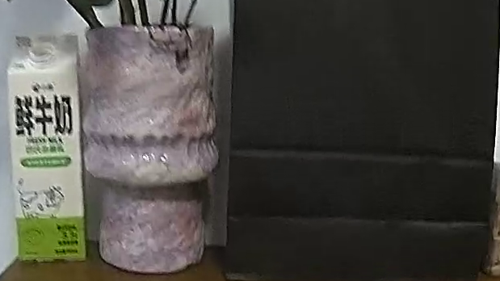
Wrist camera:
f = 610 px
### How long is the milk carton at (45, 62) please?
The real-world length of the milk carton at (45, 62) comes to approximately 0.234 m.

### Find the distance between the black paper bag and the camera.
From where the picture was taken, the black paper bag is about 0.534 m away.

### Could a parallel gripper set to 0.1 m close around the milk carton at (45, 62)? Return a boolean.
True

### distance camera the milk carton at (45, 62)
The milk carton at (45, 62) appears at a camera distance of 0.590 m.

